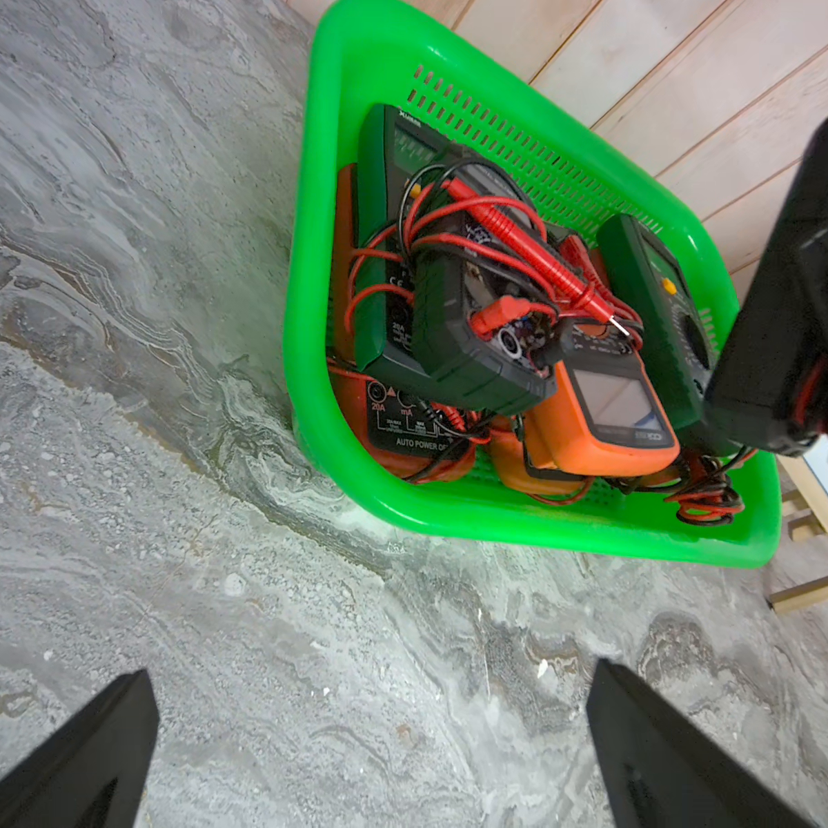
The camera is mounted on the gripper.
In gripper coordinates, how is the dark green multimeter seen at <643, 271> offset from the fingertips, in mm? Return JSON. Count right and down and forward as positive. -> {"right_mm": 181, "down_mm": -33, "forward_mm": 256}
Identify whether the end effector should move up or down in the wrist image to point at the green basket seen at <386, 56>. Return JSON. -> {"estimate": "up"}
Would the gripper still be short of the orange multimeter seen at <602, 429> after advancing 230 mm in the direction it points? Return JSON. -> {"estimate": false}
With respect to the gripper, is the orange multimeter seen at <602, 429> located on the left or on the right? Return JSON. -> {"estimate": "right"}
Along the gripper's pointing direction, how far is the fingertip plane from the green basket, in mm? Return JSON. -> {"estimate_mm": 243}
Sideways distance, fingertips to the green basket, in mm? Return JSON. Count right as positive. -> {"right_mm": 7}
